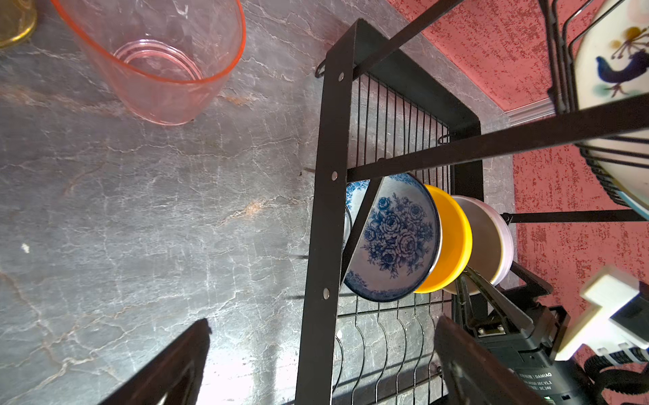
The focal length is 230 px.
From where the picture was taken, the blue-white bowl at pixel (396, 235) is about 0.243 meters away.
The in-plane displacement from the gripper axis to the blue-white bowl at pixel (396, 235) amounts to 0.082 meters to the right and 0.051 meters down.
